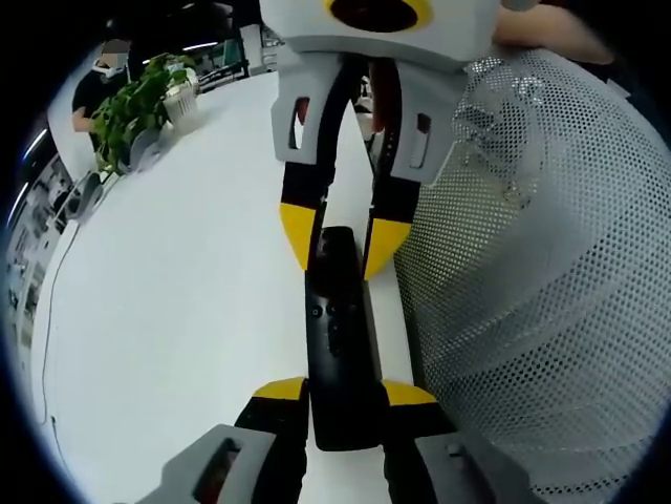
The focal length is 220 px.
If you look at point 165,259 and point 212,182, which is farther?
point 212,182

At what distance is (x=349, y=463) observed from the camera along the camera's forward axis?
9.8 cm

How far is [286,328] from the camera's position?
144 millimetres

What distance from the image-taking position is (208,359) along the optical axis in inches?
5.09

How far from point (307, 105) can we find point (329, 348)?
129 millimetres

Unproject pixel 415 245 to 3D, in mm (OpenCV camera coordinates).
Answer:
(58, -23, 184)

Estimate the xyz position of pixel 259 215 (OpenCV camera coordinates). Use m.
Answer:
(-0.085, -0.054, 0.198)

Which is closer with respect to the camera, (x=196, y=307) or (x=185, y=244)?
(x=196, y=307)

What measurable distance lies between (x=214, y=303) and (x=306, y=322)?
81mm

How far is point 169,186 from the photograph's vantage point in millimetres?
243

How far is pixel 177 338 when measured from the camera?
0.443 ft

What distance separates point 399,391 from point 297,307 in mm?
92

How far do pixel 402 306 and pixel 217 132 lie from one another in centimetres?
47.0

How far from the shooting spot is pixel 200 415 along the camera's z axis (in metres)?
0.107

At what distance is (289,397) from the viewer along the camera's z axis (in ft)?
0.269

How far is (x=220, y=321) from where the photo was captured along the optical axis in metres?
0.144

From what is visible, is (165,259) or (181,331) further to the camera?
(165,259)

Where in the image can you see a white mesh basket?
[535,273]
